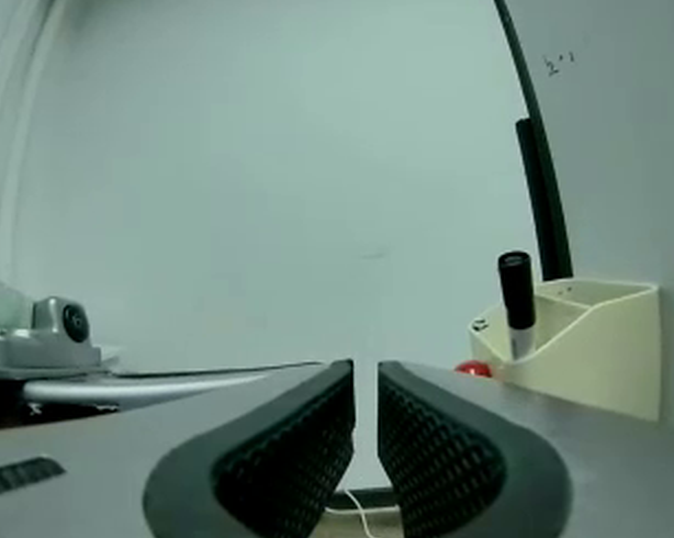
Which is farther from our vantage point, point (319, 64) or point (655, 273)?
point (319, 64)

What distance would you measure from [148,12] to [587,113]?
2584 millimetres

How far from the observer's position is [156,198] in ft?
5.298

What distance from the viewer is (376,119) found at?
4.937 feet

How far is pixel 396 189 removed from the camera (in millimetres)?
1499

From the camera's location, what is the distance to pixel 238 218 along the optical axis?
5.146ft

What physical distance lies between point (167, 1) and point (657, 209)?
2.626m

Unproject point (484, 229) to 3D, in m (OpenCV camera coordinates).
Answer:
(0.688, -0.167, 1.469)

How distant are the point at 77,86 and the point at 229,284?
67.96 inches

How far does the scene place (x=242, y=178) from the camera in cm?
156.5

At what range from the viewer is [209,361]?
159.7cm

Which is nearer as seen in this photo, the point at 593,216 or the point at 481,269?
the point at 593,216

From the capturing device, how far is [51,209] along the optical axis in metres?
1.686

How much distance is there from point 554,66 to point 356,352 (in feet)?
4.651

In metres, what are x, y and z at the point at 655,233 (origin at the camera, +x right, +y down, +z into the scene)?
(0.216, -0.012, 0.173)

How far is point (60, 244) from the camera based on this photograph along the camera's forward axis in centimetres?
168.1

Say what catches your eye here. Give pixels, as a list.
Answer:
- black whiteboard marker (514,297)
